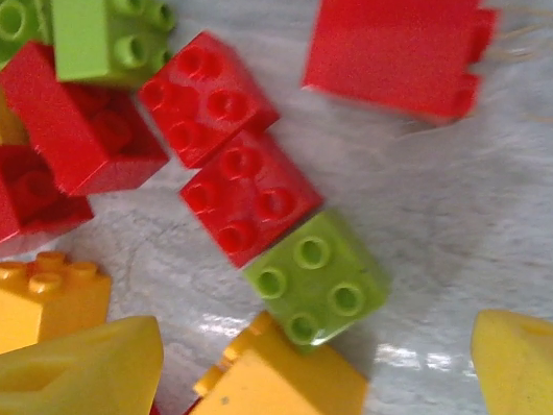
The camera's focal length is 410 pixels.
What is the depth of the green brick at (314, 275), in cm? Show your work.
Actual span: about 3.1 cm
Edge pixels: (286, 237), (350, 323)
Span in pixels = sqrt((350 - 286)^2 + (323 - 237)^2) = 107 px
Depth = focal length * actual span / span in pixels = 410 * 3.1 / 107 = 11.9 cm
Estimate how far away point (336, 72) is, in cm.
10.2
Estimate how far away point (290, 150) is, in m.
0.139
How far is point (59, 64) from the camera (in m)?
0.124
